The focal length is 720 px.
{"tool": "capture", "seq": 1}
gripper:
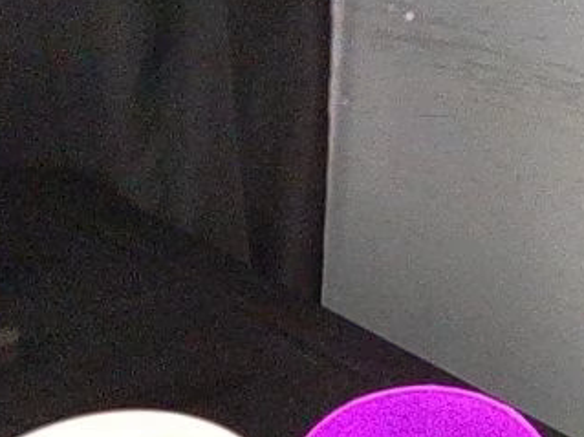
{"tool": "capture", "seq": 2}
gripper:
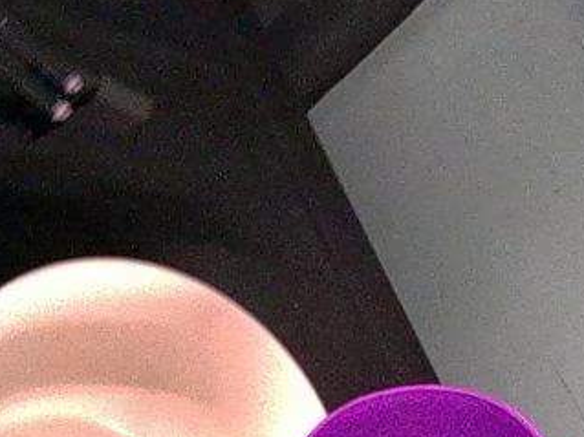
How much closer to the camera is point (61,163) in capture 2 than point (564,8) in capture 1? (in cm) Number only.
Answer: 31.9
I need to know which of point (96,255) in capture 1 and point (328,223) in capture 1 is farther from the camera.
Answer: point (328,223) in capture 1
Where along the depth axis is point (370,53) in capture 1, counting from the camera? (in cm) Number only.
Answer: 85.0
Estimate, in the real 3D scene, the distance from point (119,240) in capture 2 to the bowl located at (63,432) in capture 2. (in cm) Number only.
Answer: 10.9
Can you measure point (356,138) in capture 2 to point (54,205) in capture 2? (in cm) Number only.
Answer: 56.7
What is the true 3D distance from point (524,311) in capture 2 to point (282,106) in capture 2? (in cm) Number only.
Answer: 35.9
